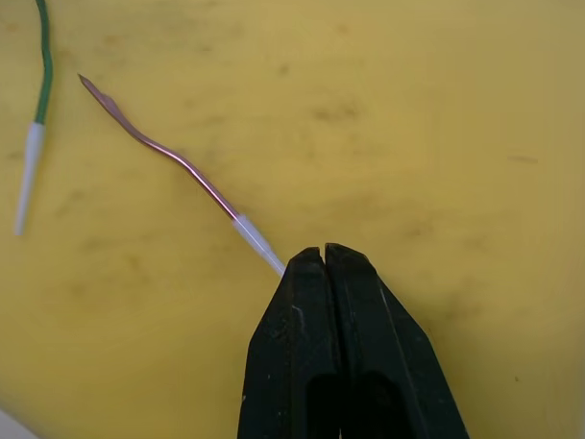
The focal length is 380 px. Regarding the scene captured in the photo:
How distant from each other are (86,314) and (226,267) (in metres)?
0.043

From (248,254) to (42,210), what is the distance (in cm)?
7.2

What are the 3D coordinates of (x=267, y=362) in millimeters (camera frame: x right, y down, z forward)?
(-4, 24, 63)

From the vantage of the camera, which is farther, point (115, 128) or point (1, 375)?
point (115, 128)

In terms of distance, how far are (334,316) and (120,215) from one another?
0.086 meters

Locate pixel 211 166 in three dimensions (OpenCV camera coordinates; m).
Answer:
(-0.029, -0.019, 0.133)

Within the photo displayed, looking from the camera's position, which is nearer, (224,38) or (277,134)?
(277,134)

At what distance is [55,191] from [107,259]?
35 mm

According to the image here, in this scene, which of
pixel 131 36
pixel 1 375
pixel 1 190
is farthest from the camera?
pixel 131 36

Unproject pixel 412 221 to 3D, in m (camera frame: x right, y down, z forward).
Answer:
(0.040, 0.001, 0.123)

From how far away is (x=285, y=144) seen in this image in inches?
5.42

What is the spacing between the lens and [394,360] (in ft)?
0.200

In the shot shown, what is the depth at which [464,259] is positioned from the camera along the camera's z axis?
0.116m

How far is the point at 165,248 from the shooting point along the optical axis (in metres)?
0.118

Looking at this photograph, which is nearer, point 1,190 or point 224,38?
point 1,190

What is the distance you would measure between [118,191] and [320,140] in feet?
0.242

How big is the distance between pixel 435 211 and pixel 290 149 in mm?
55

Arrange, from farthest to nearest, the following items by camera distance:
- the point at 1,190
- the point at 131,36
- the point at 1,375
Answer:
the point at 131,36
the point at 1,190
the point at 1,375

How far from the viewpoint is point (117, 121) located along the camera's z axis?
0.464 ft

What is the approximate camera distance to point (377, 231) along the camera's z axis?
4.76 inches

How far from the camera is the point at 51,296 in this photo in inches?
4.38

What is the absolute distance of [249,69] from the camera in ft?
0.511

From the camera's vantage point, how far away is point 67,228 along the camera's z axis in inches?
4.78
